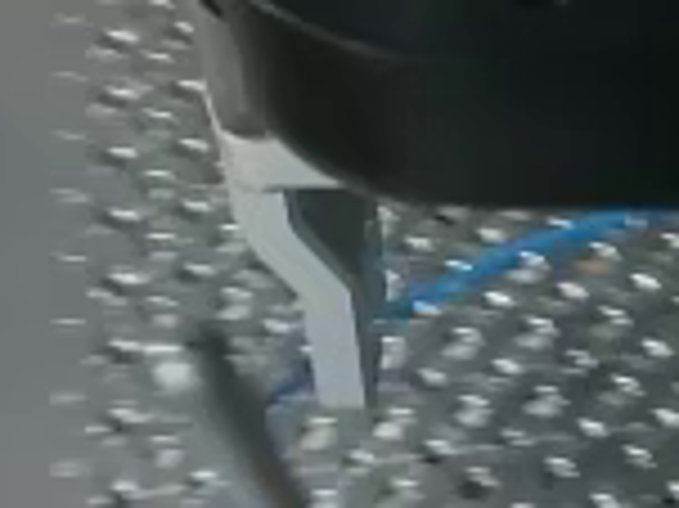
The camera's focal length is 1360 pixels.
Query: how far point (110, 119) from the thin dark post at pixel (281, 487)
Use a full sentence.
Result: Measured in 3D, the distance from point (110, 119) to the thin dark post at pixel (281, 487) is 18.3 centimetres.
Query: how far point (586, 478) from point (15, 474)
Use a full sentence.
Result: Measured in 3D, the distance from point (586, 478) to point (15, 474) is 14.7 centimetres.
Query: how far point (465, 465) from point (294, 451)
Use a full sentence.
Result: Measured in 3D, the distance from point (465, 465) to point (294, 451) is 4.5 centimetres.
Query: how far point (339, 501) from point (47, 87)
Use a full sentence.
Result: Measured in 3D, the distance from point (339, 501) to point (47, 87) is 15.4 centimetres.
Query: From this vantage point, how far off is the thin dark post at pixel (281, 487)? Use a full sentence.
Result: From where the picture was taken, the thin dark post at pixel (281, 487) is about 25.3 centimetres away.
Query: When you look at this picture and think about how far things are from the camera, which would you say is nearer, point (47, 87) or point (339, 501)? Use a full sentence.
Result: When point (47, 87) and point (339, 501) are compared by distance to the camera, the closer is point (339, 501).
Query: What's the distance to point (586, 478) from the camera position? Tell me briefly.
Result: Looking through the camera, point (586, 478) is about 34.2 centimetres away.
